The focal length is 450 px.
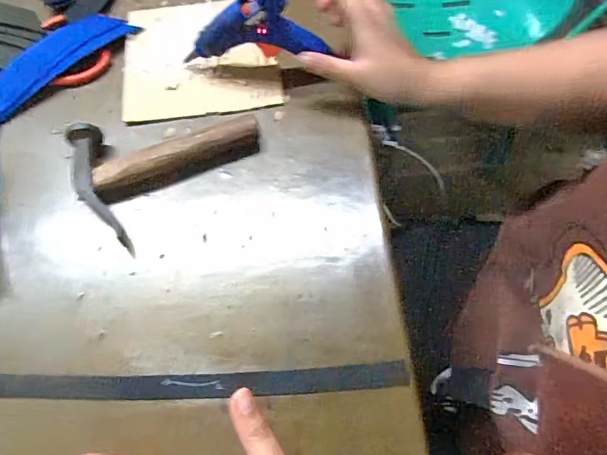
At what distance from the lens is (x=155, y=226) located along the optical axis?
1.235 feet

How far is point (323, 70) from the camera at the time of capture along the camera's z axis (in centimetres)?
40.7

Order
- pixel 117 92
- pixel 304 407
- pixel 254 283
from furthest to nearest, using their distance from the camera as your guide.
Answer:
pixel 117 92 > pixel 254 283 > pixel 304 407

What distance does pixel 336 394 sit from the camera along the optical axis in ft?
1.065

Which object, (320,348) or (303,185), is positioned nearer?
(320,348)

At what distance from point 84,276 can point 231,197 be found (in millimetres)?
139

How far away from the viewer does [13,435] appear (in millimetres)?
306

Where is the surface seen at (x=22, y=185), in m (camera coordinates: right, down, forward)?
(-0.263, -0.039, 0.399)

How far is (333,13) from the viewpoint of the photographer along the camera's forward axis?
430 millimetres

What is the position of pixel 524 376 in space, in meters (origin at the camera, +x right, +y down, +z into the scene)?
(0.161, 0.110, 0.341)

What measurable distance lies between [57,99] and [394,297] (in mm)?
380

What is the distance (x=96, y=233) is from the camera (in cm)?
37.1

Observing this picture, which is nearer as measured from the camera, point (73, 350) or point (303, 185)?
point (73, 350)

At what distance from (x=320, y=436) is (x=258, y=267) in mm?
134

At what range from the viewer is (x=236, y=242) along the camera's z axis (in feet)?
1.224

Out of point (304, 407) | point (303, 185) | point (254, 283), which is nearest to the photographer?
point (304, 407)

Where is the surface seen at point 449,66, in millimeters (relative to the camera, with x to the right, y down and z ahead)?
(127, -142, 403)

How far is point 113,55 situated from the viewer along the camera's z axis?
46.1cm

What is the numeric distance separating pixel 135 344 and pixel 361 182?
0.751ft

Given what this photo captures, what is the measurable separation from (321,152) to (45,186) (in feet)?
0.851

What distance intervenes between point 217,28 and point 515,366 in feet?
1.229

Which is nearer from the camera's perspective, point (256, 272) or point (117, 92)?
point (256, 272)

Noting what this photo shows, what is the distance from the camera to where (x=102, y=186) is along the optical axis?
0.377 m
